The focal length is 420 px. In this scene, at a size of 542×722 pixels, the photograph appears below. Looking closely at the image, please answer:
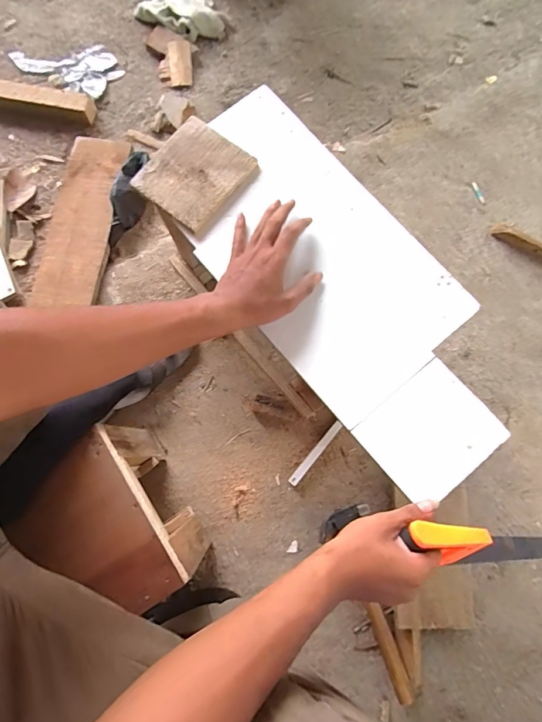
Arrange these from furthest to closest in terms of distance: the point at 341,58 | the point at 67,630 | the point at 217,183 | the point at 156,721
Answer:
1. the point at 341,58
2. the point at 217,183
3. the point at 67,630
4. the point at 156,721

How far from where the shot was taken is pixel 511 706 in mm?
654

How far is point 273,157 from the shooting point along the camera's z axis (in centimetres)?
55.6

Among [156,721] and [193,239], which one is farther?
[193,239]

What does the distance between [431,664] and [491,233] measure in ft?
2.498

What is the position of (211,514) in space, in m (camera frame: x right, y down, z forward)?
(-0.101, 0.259, 0.709)

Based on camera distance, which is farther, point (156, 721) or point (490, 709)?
point (490, 709)

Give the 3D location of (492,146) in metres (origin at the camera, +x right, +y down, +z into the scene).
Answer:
(0.462, -0.449, 0.864)

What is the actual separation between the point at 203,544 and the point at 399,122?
2.965 feet

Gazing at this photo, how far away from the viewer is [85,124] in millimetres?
880

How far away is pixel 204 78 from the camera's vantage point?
35.88 inches

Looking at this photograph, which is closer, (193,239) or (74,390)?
(74,390)

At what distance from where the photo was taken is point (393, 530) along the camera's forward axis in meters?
0.417

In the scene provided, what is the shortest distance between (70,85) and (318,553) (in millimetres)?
1049

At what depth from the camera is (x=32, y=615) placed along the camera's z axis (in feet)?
1.174

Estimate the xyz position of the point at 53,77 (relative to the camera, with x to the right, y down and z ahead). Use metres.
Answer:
(-0.485, -0.633, 0.901)

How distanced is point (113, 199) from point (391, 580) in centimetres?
78.4

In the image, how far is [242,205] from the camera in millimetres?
548

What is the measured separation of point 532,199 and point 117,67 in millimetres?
936

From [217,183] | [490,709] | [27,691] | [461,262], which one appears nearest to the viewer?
[27,691]

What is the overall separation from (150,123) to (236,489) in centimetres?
77.8

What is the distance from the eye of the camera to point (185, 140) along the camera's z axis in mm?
552

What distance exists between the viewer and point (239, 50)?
927mm
